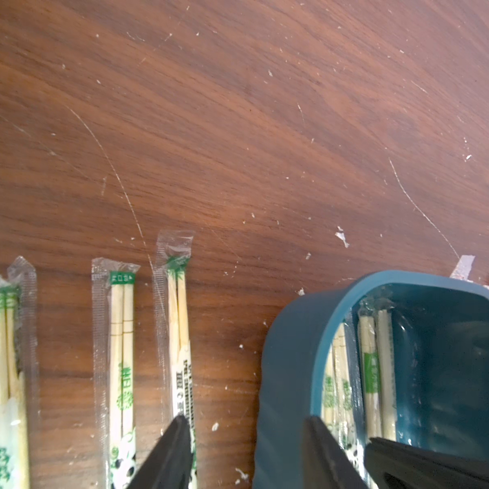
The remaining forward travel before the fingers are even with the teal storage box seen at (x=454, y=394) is 0.08 meters.
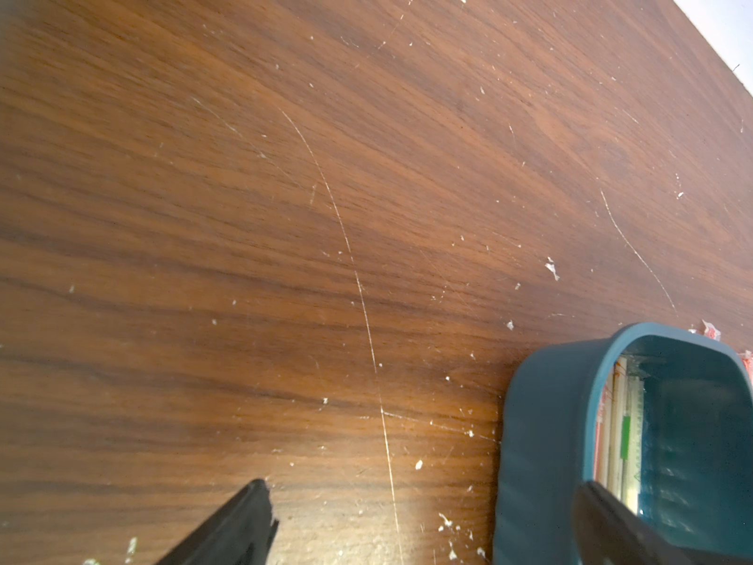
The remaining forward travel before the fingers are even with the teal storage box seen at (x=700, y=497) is 0.07 meters.
